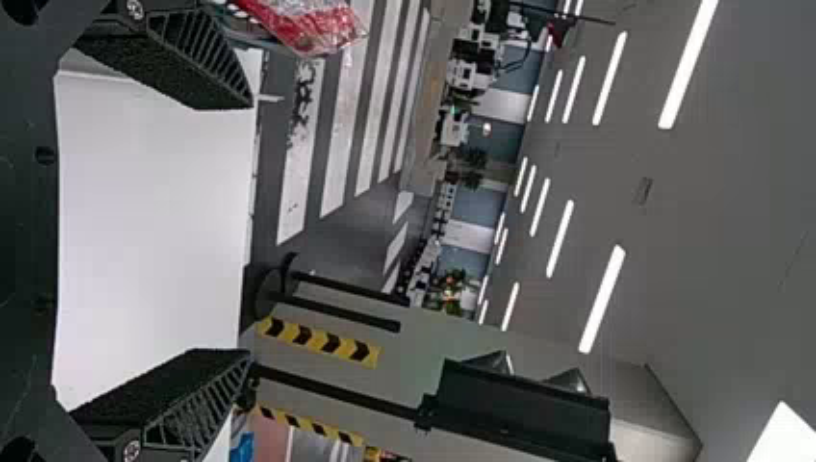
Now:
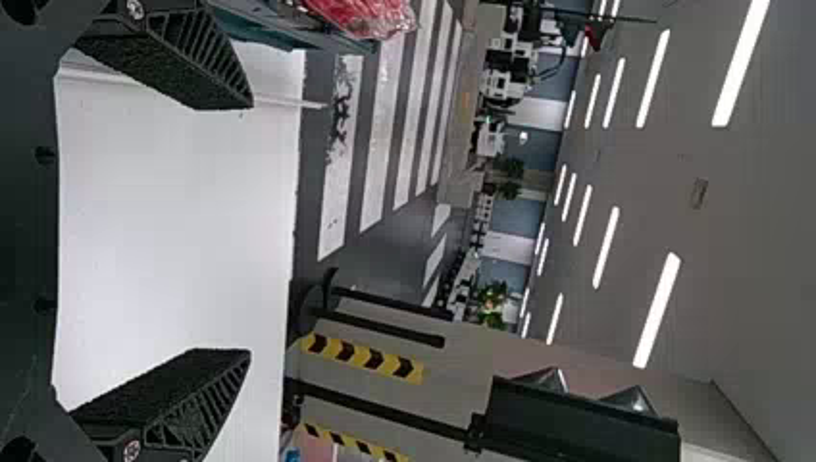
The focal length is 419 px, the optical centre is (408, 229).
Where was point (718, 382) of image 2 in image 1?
[651, 365]
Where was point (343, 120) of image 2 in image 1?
[305, 104]
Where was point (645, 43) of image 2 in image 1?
[604, 43]
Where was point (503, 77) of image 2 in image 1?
[469, 68]
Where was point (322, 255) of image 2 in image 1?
[281, 239]
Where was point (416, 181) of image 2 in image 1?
[379, 168]
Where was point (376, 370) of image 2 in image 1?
[332, 354]
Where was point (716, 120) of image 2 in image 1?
[663, 122]
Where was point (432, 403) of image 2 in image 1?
[386, 385]
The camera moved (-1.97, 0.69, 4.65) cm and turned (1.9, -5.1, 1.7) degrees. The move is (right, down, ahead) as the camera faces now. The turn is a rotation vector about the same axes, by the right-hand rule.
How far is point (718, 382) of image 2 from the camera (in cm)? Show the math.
In image 1: (651, 365)
Lens distortion: small
With the camera's turn undone = (651, 365) rotated by (-1.9, 5.1, -1.7) degrees = (712, 381)
Shift in x = 712 - 718 = -6 px, too small to triangulate
Estimated depth ≈ 277.8 cm
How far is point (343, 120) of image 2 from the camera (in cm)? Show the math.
In image 1: (305, 104)
Lens distortion: small
With the camera's turn undone = (305, 104) rotated by (-1.9, 5.1, -1.7) degrees = (341, 124)
Shift in y = 124 - 120 = 4 px, too small to triangulate
Estimated depth ≈ 261.3 cm
